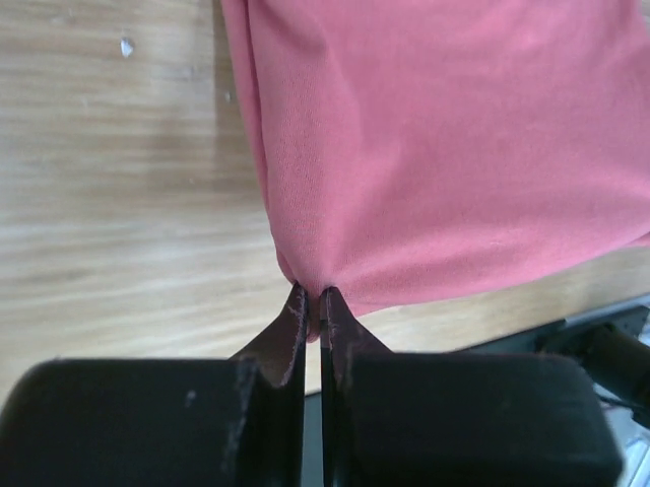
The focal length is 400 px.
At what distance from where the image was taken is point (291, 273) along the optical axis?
14.3 centimetres

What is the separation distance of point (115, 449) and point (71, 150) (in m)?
0.174

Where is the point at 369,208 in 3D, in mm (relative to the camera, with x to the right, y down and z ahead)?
(21, -18, 192)

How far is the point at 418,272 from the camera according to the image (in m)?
0.199

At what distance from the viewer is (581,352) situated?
0.423 metres

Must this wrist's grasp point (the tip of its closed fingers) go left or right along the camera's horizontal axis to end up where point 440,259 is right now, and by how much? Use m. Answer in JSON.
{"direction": "right", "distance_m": 0.062}

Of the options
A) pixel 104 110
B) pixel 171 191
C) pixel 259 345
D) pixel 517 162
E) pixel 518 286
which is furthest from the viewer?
pixel 518 286

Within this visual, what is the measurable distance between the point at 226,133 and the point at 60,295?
0.110 metres

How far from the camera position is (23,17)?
145mm

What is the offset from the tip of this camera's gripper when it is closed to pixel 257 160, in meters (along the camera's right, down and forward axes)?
(-0.027, -0.056, 0.029)

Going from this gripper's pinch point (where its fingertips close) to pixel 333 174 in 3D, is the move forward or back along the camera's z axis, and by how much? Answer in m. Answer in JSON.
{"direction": "forward", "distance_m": 0.028}

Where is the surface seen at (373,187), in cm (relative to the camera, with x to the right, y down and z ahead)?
(2.3, -2.9, 19.6)

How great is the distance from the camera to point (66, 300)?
0.616 ft

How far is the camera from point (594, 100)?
258mm

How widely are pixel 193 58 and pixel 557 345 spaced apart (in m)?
0.418

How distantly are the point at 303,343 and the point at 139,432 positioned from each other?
2.51 inches

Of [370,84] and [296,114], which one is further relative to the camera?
[370,84]

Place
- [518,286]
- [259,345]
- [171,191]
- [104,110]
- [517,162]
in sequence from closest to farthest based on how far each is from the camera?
[259,345]
[104,110]
[171,191]
[517,162]
[518,286]

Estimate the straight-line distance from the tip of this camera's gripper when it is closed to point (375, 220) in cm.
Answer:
5.9

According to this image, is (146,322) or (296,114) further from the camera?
(146,322)

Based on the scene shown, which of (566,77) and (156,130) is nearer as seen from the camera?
(156,130)

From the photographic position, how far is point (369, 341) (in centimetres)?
9.2

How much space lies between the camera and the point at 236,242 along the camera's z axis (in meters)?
0.216

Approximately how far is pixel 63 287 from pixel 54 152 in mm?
63

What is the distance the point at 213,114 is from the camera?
0.612 feet

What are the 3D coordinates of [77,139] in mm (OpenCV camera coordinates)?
(-104, -45, 166)

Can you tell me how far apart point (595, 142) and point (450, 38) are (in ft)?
0.427
